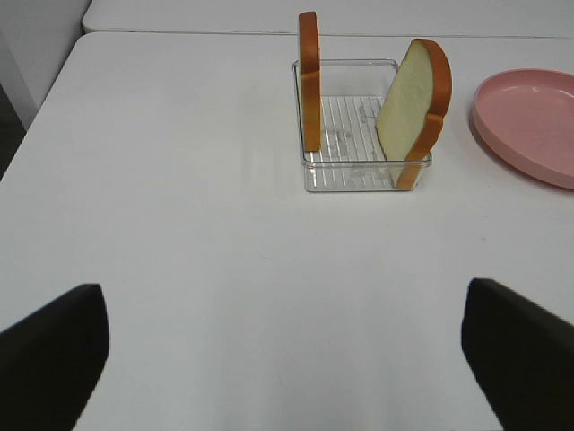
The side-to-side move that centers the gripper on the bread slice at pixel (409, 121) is 5.2 inches right.
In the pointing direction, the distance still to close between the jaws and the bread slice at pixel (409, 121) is 13.8 inches.
